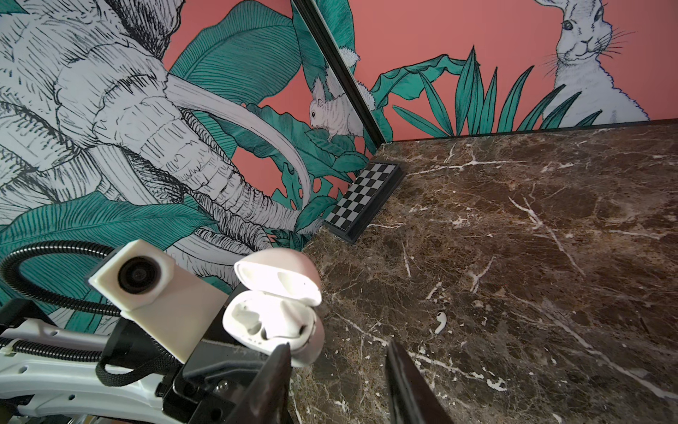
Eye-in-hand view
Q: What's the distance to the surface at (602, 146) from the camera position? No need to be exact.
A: 40 cm
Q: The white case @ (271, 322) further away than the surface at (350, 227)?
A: no
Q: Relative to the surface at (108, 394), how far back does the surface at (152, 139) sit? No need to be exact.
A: 28 cm
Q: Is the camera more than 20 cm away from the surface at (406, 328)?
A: yes
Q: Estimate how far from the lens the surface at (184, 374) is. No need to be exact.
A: 14 cm
